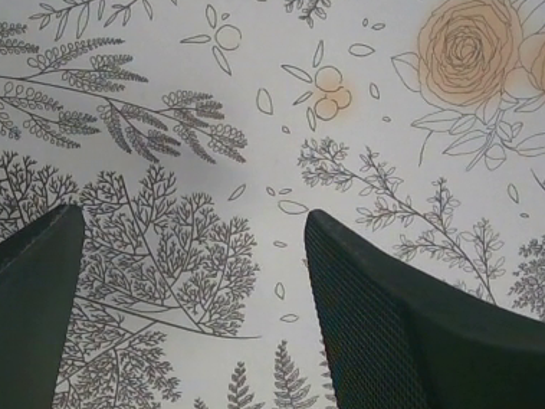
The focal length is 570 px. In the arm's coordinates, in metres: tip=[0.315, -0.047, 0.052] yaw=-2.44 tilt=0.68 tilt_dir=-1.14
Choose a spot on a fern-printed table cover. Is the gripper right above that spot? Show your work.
Fern-printed table cover: pixel (197, 22)
Going straight down, the gripper lands at: (167, 183)
Gap right in the picture ≈ 0.010 m
Gap up in the picture ≈ 0.052 m
Picture right, in the arm's axes = (cos(yaw), sin(yaw)) = (cos(-2.44), sin(-2.44)) = (-0.764, -0.645)
Picture up, in the arm's axes = (-sin(yaw), cos(yaw)) = (0.645, -0.764)
Move = gap right × picture right + gap up × picture up = 0.010 × (-0.764, -0.645) + 0.052 × (0.645, -0.764) = (0.026, -0.046) m
Goal = tip + move = (0.315, -0.047) + (0.026, -0.046) = (0.341, -0.093) m
Distance to move = √(0.026² + (-0.046)²) = 0.053 m
Lined up (within 0.02 m)? 0.053 ≥ 0.02, so no
